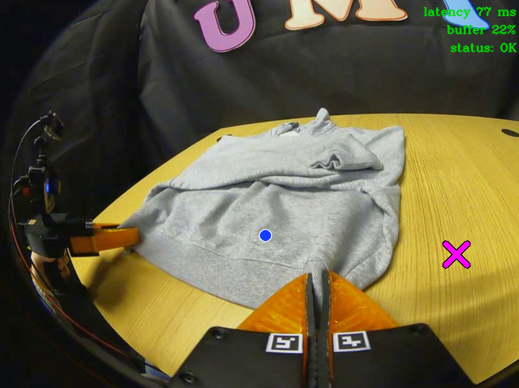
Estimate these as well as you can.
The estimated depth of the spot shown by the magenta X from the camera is 13.1cm.
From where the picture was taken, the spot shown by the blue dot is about 23.4cm away.
